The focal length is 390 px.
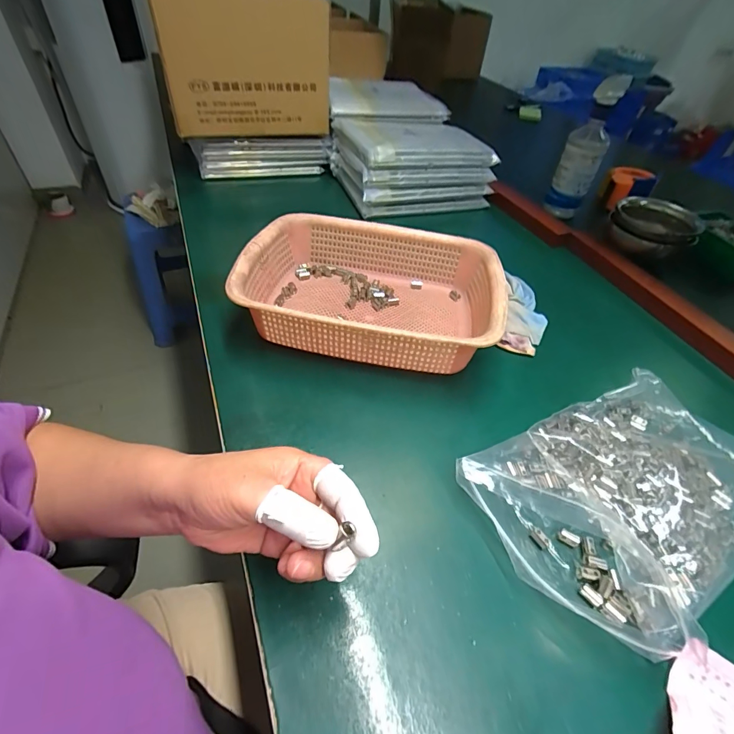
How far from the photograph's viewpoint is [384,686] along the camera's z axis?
24.7cm

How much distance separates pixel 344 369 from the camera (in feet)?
1.404

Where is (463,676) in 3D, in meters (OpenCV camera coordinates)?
(0.063, 0.201, 0.254)

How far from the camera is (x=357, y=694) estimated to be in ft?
0.797

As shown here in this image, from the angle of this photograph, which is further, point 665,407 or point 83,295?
point 83,295

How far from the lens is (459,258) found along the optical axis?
0.524 meters

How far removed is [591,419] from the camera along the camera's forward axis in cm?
39.6

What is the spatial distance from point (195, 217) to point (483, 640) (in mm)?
836

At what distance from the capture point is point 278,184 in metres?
0.811

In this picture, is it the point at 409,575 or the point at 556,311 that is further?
the point at 556,311

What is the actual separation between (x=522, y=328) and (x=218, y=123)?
2.013ft

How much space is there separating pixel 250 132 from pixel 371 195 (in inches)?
9.95

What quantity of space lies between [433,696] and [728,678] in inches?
8.01

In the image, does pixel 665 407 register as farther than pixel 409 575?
Yes

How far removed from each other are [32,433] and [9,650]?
0.165 meters

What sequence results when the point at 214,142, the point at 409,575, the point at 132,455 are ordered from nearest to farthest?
the point at 132,455
the point at 409,575
the point at 214,142

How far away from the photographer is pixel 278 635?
260 mm

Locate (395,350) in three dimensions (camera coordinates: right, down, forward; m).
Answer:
(0.029, -0.017, 0.403)

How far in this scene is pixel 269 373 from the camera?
42.6cm

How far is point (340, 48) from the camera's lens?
80.3 centimetres

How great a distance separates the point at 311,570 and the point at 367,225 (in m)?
0.435

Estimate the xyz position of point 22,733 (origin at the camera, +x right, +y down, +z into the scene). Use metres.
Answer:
(-0.140, 0.149, 0.159)

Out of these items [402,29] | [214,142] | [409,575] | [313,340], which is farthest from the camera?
[402,29]
